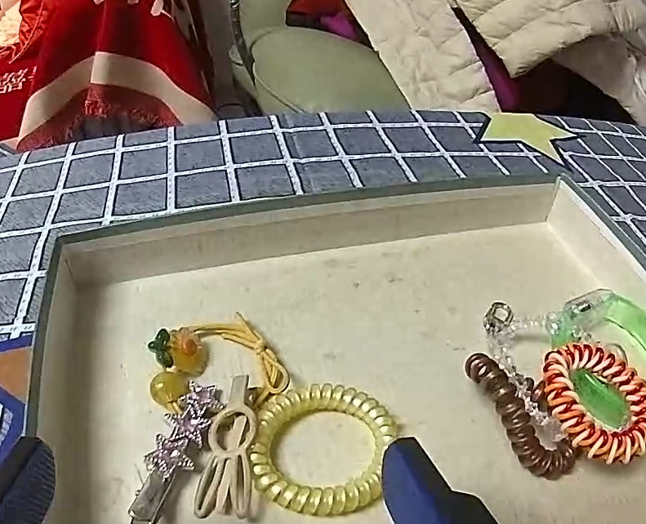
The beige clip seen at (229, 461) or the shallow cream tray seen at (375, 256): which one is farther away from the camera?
shallow cream tray

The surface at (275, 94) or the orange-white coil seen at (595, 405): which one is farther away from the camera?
surface at (275, 94)

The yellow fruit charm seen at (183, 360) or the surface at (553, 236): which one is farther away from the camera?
surface at (553, 236)

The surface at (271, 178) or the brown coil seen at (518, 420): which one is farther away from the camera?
surface at (271, 178)

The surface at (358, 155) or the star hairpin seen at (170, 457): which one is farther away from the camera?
surface at (358, 155)

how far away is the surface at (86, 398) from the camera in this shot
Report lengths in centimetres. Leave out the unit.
18.1

